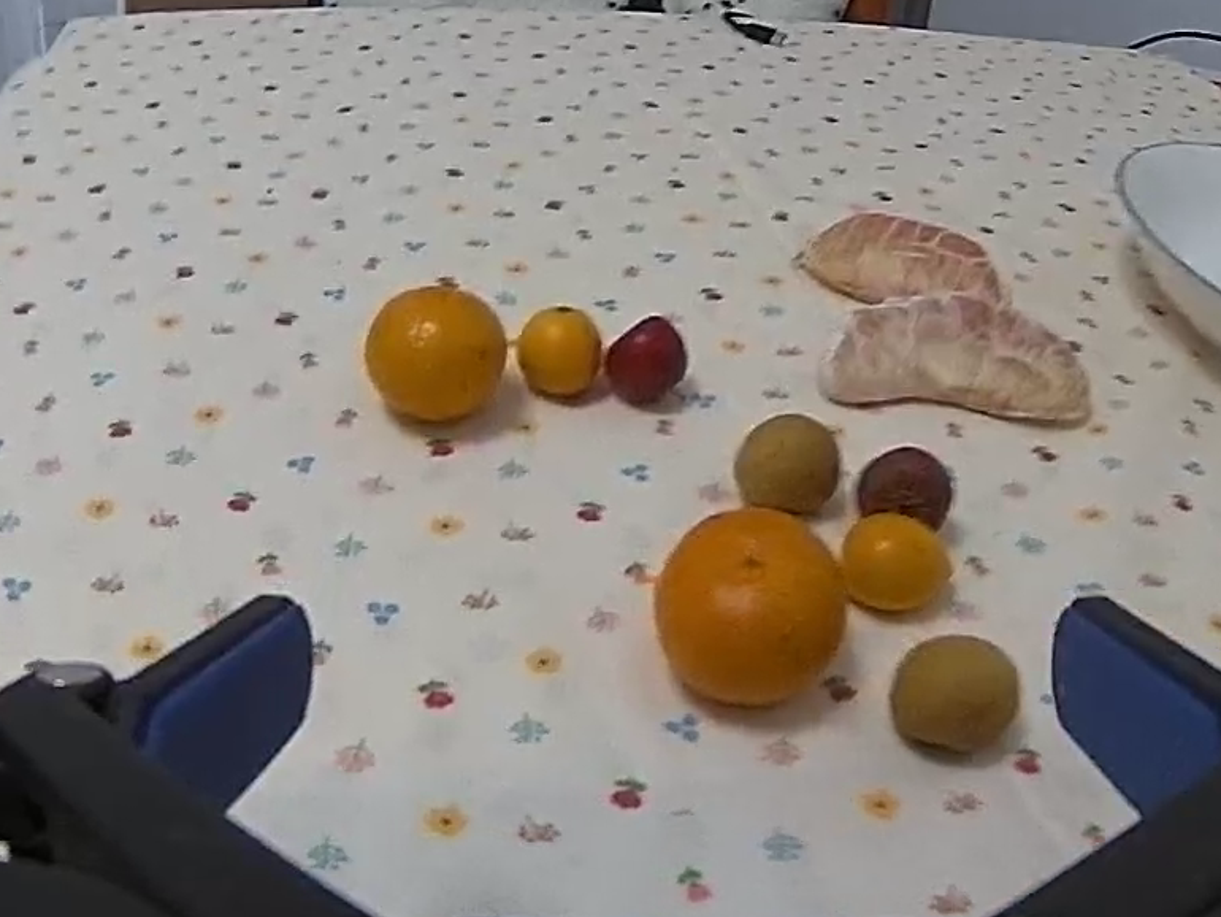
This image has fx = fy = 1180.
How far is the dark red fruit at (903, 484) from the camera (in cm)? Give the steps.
Actual size: about 2.5 cm
Endpoints: (858, 476), (953, 493)
Apparent size = sqrt((953 - 858)^2 + (493 - 476)^2) = 97 px
Distance = focal length * actual size / apparent size = 1180 * 2.5 / 97 = 30.4 cm
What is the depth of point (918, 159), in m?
0.54
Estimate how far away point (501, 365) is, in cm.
32.2
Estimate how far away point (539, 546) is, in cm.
28.8
